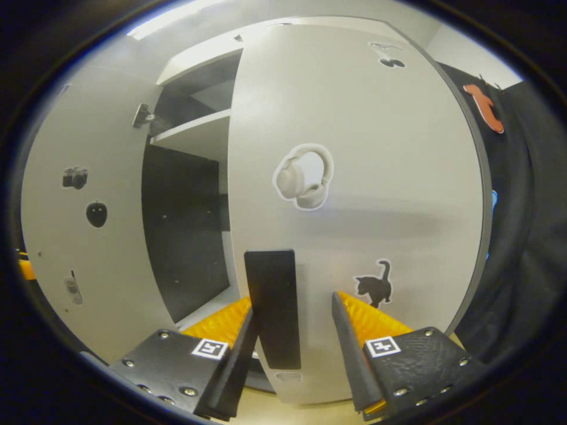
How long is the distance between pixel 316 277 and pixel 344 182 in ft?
0.264

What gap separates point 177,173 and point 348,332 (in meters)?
0.467

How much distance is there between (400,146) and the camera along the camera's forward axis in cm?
11.3

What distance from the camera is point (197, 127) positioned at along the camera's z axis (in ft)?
0.880

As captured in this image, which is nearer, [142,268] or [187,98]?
[142,268]

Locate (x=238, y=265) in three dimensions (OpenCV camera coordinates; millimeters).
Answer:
(-35, 46, 137)

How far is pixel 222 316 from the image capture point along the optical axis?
0.098 m

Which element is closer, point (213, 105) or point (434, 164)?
point (434, 164)

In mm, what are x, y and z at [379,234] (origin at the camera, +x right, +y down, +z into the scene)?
(68, 17, 121)

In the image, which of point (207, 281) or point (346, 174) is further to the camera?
point (207, 281)

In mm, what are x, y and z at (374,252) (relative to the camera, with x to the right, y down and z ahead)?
(66, 33, 122)

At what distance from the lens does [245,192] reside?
0.443 ft

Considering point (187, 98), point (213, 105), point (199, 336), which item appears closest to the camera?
point (199, 336)

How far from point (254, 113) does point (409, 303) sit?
22.1 cm

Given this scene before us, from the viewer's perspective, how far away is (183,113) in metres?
0.371

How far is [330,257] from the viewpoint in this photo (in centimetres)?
12.8

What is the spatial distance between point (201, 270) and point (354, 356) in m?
0.512

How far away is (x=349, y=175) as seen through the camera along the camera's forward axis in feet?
0.402

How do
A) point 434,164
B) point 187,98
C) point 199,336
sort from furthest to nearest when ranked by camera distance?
point 187,98
point 434,164
point 199,336

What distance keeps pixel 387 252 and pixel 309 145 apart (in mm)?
105

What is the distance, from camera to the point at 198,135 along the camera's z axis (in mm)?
307

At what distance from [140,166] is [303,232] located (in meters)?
0.347

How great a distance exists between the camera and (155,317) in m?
0.268
